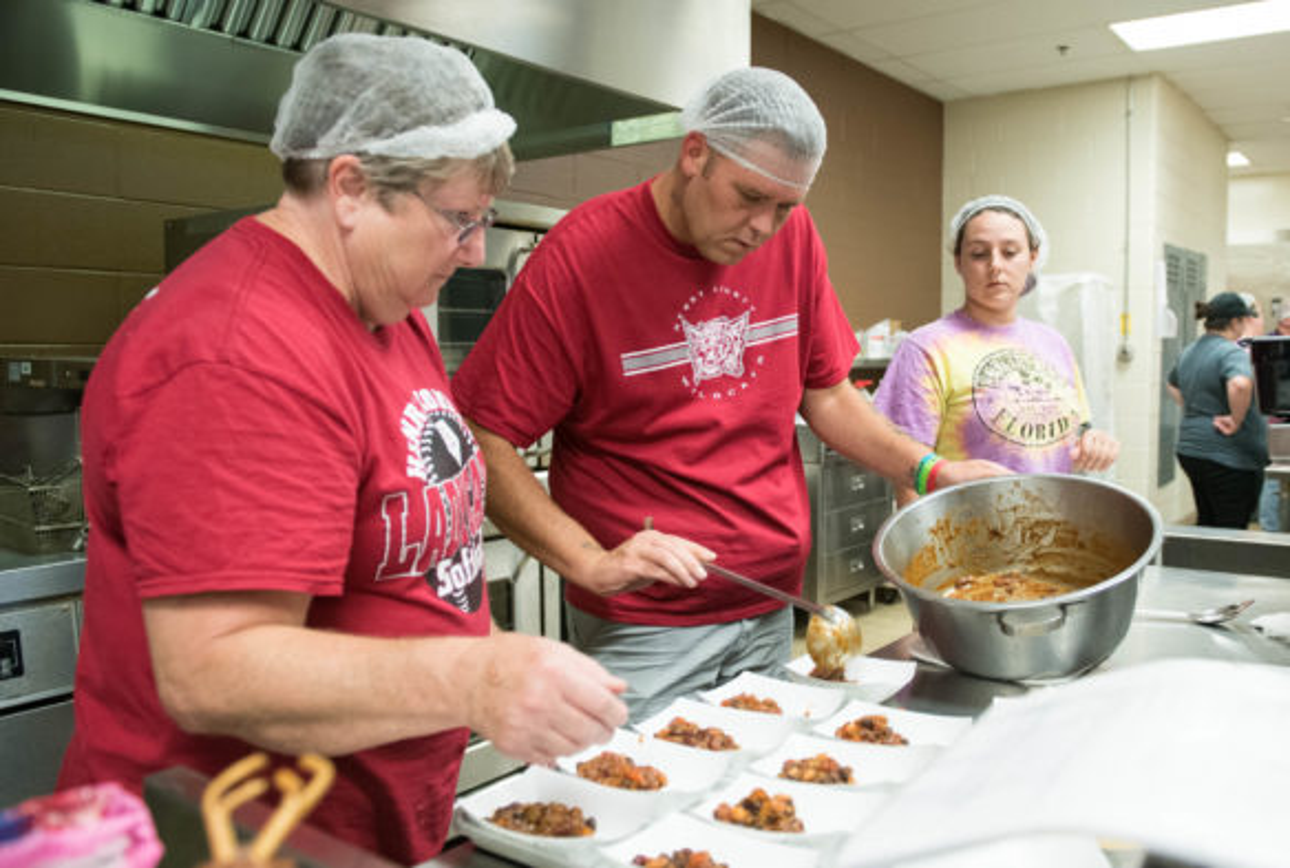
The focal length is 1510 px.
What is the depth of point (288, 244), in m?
1.670
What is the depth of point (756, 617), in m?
2.448
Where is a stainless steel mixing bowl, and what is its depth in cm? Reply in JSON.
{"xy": [1030, 546], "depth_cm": 237.1}
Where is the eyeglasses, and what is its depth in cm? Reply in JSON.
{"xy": [462, 219], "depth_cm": 172.6}
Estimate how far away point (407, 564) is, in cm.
172.0
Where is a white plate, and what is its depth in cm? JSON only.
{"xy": [555, 789], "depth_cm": 175.7}
